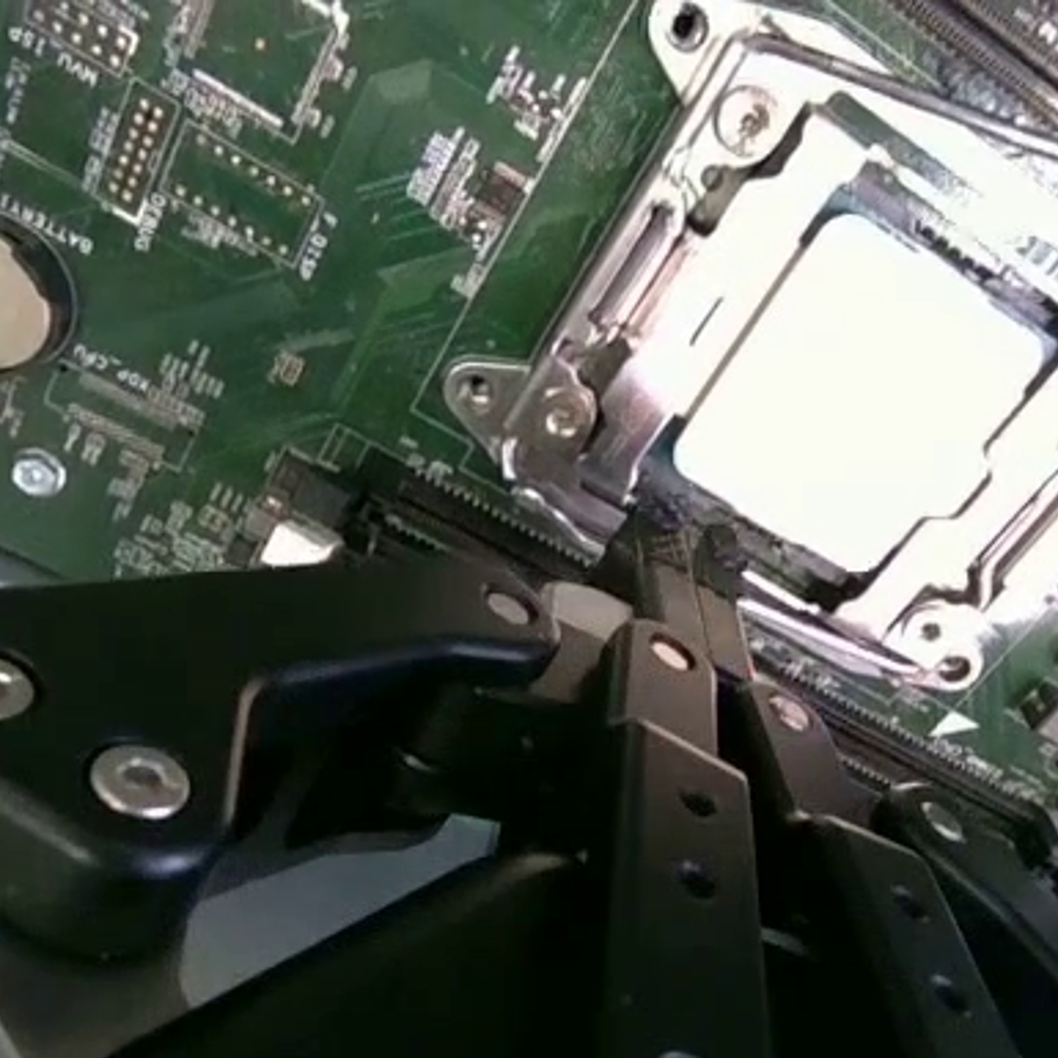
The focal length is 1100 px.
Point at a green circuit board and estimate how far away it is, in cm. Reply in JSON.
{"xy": [256, 248], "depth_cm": 15.2}
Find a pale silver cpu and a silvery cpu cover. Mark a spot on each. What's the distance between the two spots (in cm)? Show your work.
Pale silver cpu: pixel (858, 386), depth ≈ 15.4 cm
Silvery cpu cover: pixel (611, 331), depth ≈ 15.2 cm
Difference in the image plane ≈ 3.6 cm
Depth difference = 15.4 − 15.2 = 0.2 cm
Total distance = √(difference in the image plane² + depth difference²) = √(3.6² + 0.2²) = 3.6 cm
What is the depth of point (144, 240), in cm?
15.1
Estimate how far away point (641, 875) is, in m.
0.079
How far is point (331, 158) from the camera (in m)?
0.146
